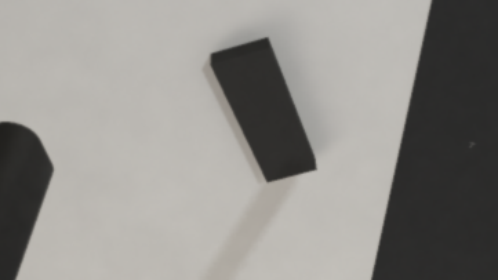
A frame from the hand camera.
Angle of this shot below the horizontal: 46°
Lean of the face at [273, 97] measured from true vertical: 90°
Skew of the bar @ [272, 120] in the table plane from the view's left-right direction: 71°
